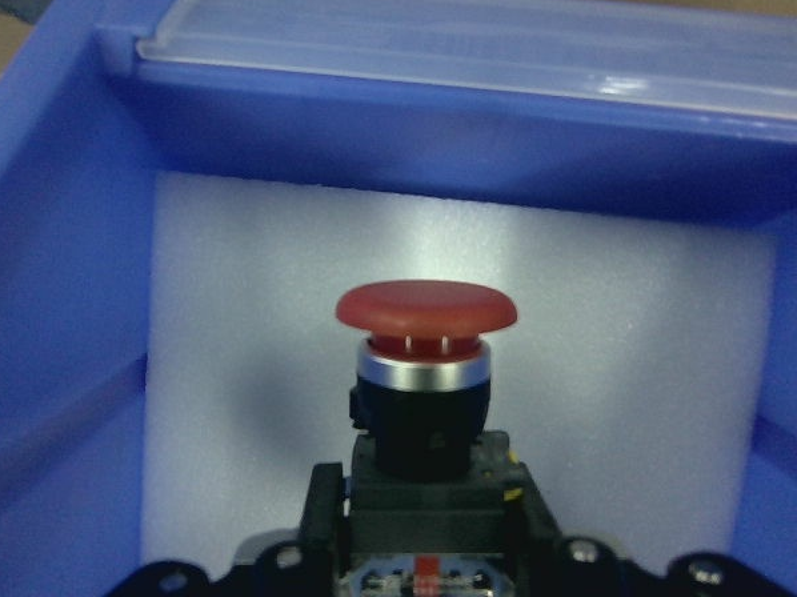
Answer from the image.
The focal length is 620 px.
> How far should the fingers shift up or down, in the wrist frame, to be in line with the red button near column 416, row 317? Reply in plain English.
Target offset 5.2 centimetres up.
